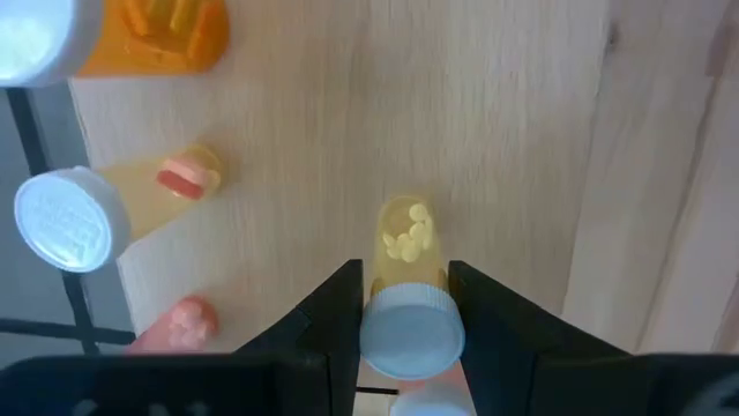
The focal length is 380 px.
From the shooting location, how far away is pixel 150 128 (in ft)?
0.483

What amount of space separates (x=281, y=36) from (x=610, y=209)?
0.864 ft

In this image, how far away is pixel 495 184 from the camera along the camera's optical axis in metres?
0.138

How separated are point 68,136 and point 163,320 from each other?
136.8 cm

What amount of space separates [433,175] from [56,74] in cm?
10.9

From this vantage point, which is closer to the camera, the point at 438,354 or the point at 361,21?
the point at 438,354

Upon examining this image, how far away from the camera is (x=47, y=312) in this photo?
143.9 centimetres

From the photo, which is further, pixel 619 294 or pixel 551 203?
pixel 619 294

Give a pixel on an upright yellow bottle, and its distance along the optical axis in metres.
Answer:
(409, 283), 0.089 metres

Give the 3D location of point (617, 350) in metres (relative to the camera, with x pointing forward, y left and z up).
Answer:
(0.060, -0.040, -0.023)

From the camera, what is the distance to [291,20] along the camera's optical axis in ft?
0.421

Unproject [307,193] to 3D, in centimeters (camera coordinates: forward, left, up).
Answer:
(14.8, 2.6, 0.7)

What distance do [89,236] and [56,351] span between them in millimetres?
1951

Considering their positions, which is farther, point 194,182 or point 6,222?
point 6,222

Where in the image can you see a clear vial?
(110,202)

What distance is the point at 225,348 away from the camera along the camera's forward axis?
17.7cm

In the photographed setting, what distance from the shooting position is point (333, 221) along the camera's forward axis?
0.150 m

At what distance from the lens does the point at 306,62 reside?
13.2 centimetres

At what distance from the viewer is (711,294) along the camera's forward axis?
0.290 meters

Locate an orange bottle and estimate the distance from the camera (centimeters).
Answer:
[162,34], 11.0 centimeters
